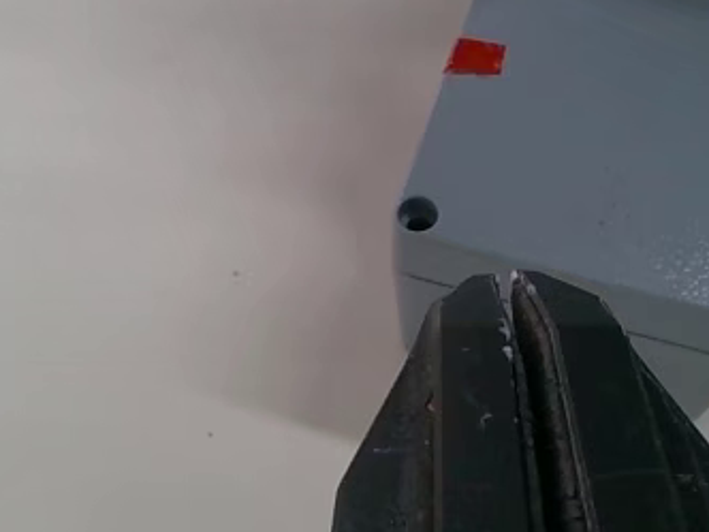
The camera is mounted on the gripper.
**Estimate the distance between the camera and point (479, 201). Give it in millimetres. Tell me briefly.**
147 millimetres from the camera.

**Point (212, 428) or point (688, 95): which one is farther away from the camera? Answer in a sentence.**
Point (212, 428), it's more distant.

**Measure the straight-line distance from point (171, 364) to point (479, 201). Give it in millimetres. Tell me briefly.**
Estimated: 92 millimetres.

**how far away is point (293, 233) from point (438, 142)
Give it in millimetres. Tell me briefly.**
Somewhere around 70 millimetres.

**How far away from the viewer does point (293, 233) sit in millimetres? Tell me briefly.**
Roughly 215 millimetres from the viewpoint.

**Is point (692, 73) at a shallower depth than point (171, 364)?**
Yes.

